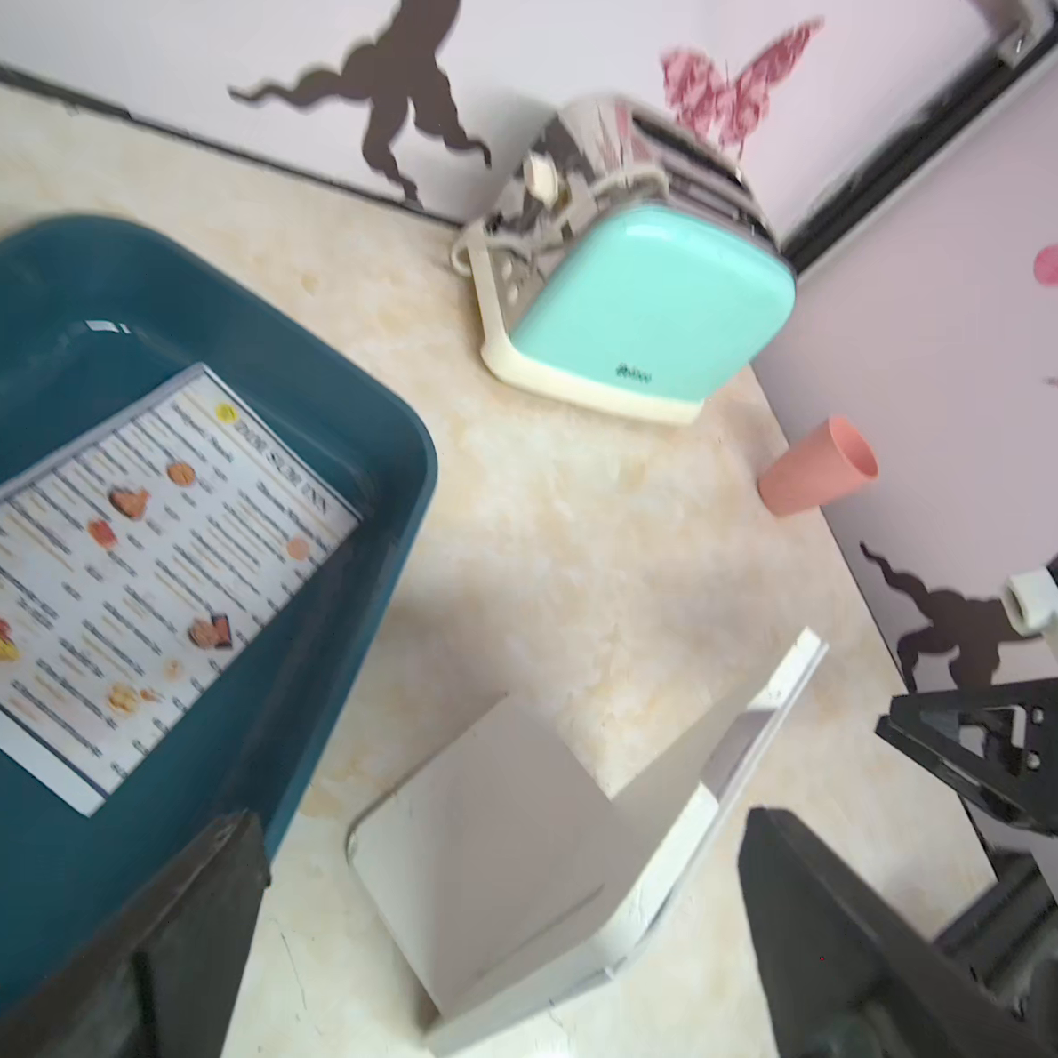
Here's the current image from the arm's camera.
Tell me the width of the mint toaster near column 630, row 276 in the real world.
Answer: 27 cm
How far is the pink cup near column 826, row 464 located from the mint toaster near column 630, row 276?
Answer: 32 cm
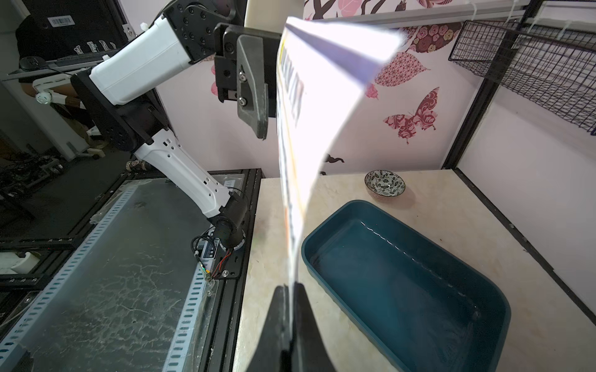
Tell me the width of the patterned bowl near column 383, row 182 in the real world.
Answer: 8 cm
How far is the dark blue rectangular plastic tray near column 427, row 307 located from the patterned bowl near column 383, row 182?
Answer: 35 cm
